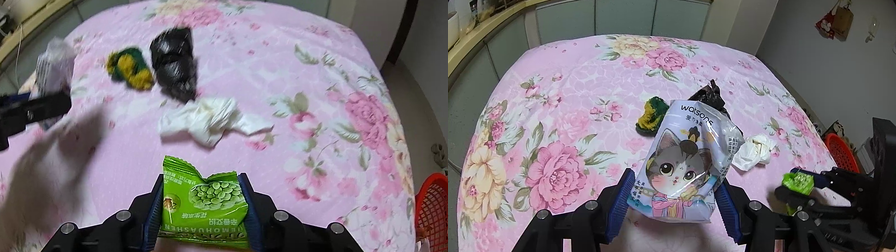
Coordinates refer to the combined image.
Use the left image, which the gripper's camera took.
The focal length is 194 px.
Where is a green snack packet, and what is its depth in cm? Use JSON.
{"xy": [204, 203], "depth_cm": 9.7}
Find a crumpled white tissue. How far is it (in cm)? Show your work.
Pixel: (211, 120)
Edges: (207, 97), (219, 140)
Size in pixels = √((219 − 207)² + (140 − 97)²) = 45 px
True size ≈ 3.6 cm
Distance = focal length × true size / size in pixels = 194 × 3.6 / 45 = 15.5 cm
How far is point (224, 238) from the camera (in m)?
0.09
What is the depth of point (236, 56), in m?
0.22
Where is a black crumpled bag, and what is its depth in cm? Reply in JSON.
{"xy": [176, 64], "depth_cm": 17.6}
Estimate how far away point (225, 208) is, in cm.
9.2
